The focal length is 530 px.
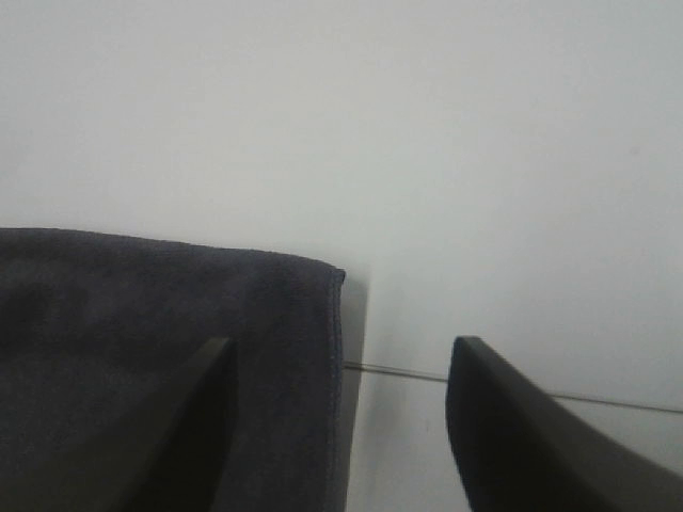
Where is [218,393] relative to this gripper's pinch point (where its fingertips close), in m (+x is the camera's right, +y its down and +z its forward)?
(-0.024, -0.001, -0.018)

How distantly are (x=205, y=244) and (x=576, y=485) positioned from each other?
217mm

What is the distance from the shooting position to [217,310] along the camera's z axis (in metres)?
0.23

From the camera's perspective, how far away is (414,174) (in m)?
0.27

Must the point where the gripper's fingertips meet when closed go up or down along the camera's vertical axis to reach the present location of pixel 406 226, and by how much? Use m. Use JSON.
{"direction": "up", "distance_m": 0.036}

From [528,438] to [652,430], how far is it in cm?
15.1

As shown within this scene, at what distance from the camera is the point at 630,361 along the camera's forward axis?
0.21 metres

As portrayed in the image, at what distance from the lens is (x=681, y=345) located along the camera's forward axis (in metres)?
0.21

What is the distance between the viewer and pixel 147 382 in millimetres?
224

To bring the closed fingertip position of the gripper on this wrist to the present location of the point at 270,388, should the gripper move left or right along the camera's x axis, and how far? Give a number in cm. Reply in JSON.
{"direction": "left", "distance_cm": 2.9}

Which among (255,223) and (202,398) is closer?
(202,398)

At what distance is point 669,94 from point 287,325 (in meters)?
0.22

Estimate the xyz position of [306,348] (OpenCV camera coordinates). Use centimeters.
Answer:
(-1.5, 4.6, 22.3)

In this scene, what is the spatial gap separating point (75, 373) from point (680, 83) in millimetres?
322

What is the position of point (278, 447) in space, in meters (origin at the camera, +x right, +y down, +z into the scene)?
(-0.024, 0.080, 0.206)

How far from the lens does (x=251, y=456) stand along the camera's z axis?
0.673 ft

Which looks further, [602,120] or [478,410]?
[602,120]

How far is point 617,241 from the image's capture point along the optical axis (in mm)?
236

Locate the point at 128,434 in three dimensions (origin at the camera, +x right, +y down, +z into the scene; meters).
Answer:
(-0.031, 0.029, 0.078)

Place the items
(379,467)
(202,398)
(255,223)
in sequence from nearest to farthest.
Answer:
(202,398) < (379,467) < (255,223)

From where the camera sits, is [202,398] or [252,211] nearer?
[202,398]

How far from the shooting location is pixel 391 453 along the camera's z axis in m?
0.20

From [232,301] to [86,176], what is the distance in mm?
118

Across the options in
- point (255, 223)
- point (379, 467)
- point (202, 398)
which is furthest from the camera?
point (255, 223)

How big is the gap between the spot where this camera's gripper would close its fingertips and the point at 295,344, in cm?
10.7

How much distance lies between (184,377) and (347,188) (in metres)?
0.18

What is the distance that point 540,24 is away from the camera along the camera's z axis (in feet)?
1.01
